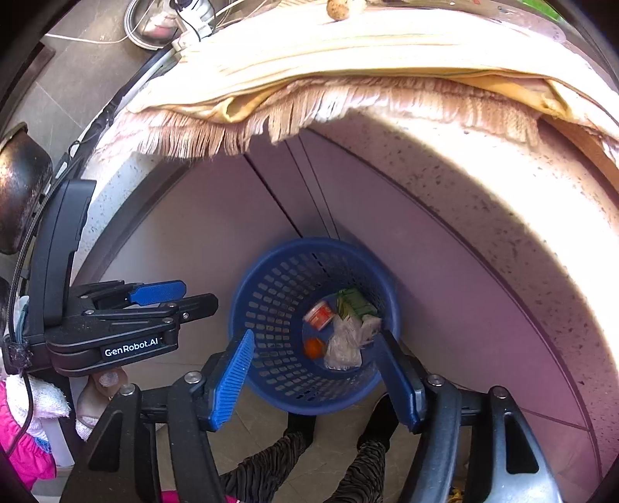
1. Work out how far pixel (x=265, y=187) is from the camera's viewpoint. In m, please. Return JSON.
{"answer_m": 0.308}
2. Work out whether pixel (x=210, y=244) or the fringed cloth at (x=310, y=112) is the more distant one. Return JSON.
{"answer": "pixel (x=210, y=244)"}
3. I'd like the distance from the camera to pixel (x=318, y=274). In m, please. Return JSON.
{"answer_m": 0.458}
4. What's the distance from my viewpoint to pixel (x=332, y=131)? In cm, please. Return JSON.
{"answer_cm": 10.8}
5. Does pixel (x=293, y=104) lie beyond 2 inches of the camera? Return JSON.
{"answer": true}
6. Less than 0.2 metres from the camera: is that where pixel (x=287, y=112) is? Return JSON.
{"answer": true}
